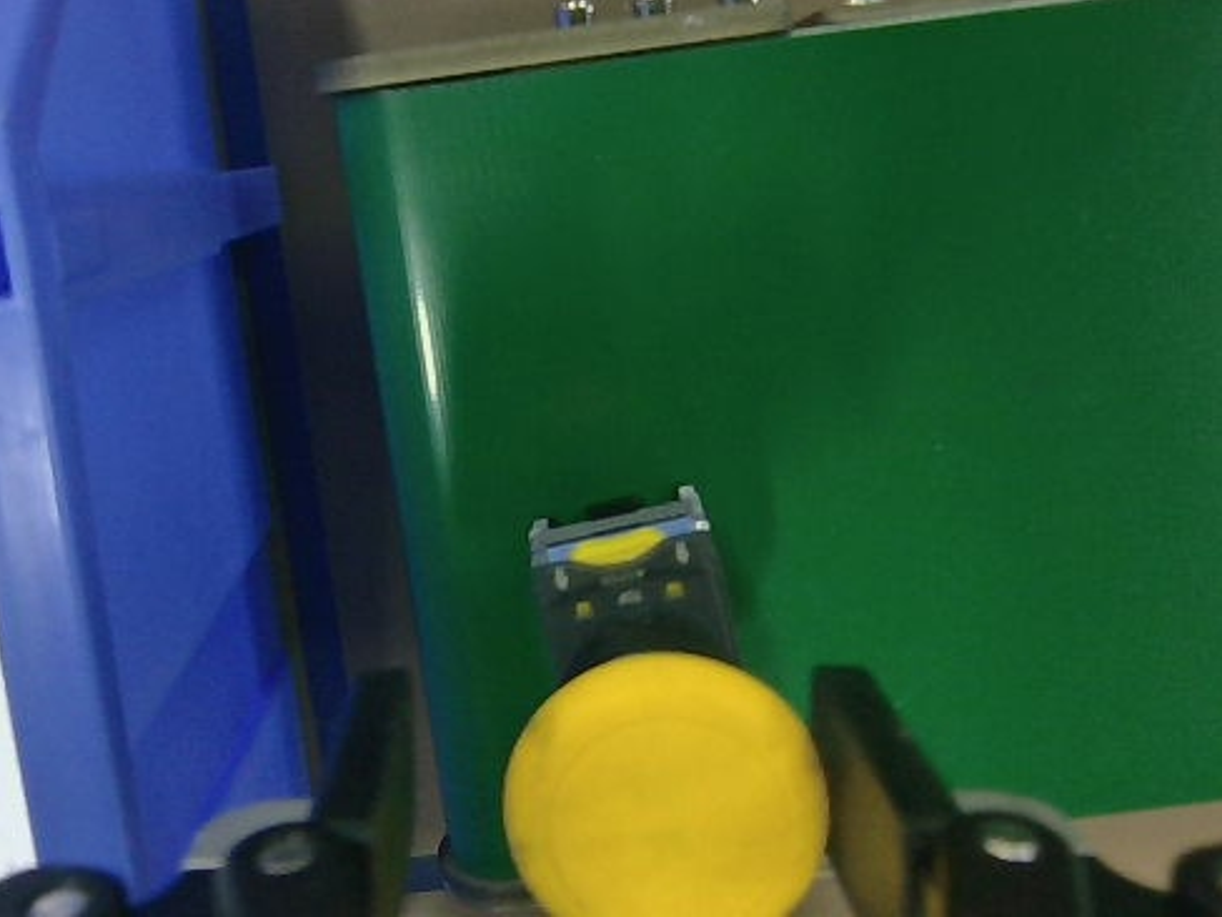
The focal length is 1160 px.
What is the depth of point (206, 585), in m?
0.215
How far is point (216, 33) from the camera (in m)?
0.263
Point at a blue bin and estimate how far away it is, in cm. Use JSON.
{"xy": [86, 214], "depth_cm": 15.3}
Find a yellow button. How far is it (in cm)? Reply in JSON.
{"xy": [664, 780], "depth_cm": 14.6}
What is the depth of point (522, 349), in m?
0.203
